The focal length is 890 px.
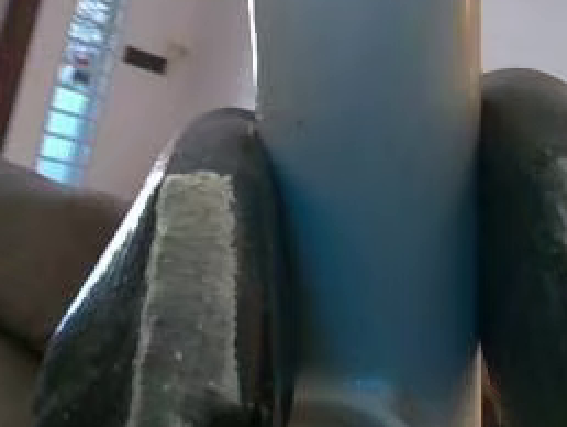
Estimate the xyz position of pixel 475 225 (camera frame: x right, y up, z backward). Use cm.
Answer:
(1.8, -0.1, -8.3)

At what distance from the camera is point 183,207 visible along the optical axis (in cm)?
7.3

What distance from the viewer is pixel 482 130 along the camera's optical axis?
0.084m

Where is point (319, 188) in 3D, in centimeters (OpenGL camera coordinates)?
(0.3, 0.2, -8.3)

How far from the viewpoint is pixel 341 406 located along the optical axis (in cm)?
8.8

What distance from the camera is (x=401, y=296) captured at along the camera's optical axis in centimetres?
8.5

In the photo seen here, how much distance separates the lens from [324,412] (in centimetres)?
8.8

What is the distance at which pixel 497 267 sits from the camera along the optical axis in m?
0.078

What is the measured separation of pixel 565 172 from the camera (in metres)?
0.072

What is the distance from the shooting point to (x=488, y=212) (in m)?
0.080

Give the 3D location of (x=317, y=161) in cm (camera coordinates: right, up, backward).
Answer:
(0.3, 0.5, -8.2)

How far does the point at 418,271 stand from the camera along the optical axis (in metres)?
0.084
